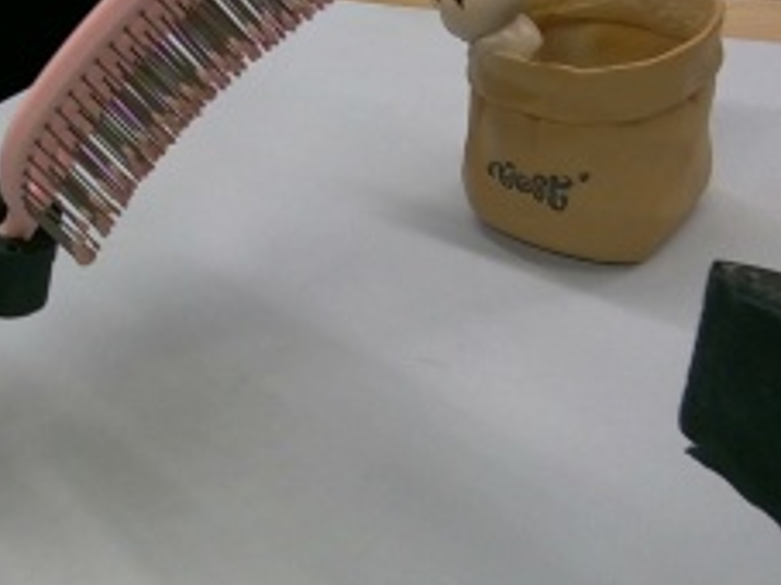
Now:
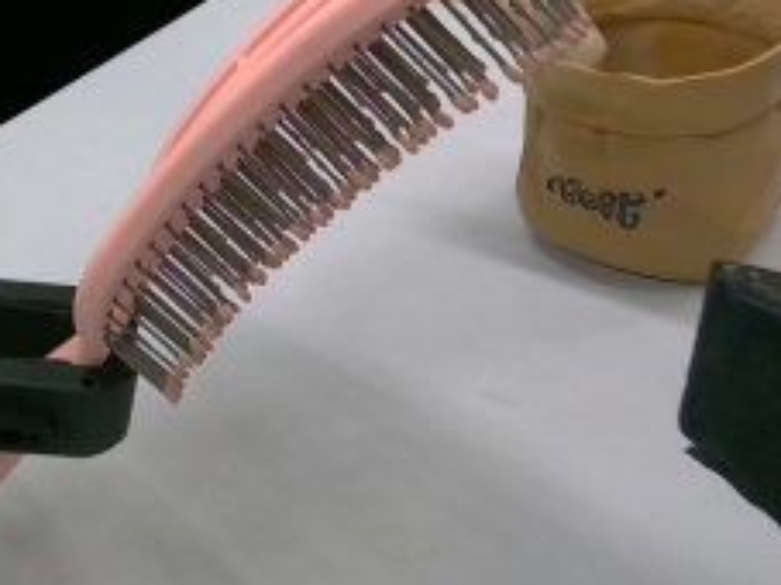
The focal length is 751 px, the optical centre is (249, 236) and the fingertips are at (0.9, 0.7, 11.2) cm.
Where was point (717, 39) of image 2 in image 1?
[648, 41]
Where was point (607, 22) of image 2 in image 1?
[547, 21]
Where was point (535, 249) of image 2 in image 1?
[477, 232]
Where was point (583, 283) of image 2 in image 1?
[518, 263]
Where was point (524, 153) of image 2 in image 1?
[468, 141]
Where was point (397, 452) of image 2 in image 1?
[333, 403]
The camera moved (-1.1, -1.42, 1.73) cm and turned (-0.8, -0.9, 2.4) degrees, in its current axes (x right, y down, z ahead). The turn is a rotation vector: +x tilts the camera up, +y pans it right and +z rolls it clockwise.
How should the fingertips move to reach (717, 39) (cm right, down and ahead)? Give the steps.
In image 1: (648, 41)
Lens distortion: small
Without the rotation = (648, 41) rotated by (0.8, 0.9, -2.4) degrees = (656, 11)
Disparity in x = 656 − 717 = -61 px
Pixels from centre = 656 − 249 = 407 px
Depth = (focal length × move right − pixels from centre × move ahead) ÷ disparity = (751 × (-1.1) − 407 × 1.73) ÷ (-61) = (-826.1 − 704.11) ÷ (-61) = -1530.21 ÷ (-61) = 25.1 cm
Right of the camera ≈ 15.8 cm
Down from the camera ≈ -6.7 cm
Offset = (right, down, depth) − fingertips = (15.8, -6.7, 25.1) − (0.9, 0.7, 11.2) = (14.9, -7.4, 13.9) cm
Between the fingers? no
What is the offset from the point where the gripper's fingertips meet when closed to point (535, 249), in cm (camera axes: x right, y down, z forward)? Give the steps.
In image 1: (477, 232)
Lens distortion: small
Without the rotation = (477, 232) rotated by (0.8, 0.9, -2.4) degrees = (489, 212)
Disparity in x = 489 − 535 = -46 px
Pixels from centre = 489 − 249 = 240 px
Depth = (focal length × move right − pixels from centre × move ahead) ÷ disparity = (751 × (-1.1) − 240 × 1.73) ÷ (-46) = (-826.1 − 415.2) ÷ (-46) = -1241.3 ÷ (-46) = 27.0 cm
Right of the camera = (x − centre x) × depth ÷ focal length = (535 − 249) × 27.0 ÷ 751 = 10.3 cm
Down from the camera = (y − centre y) × depth ÷ focal length = (249 − 236) × 27.0 ÷ 751 = 0.5 cm
Offset = (right, down, depth) − fingertips = (10.3, 0.5, 27.0) − (0.9, 0.7, 11.2) = (9.4, -0.2, 15.8) cm
Between the fingers? no
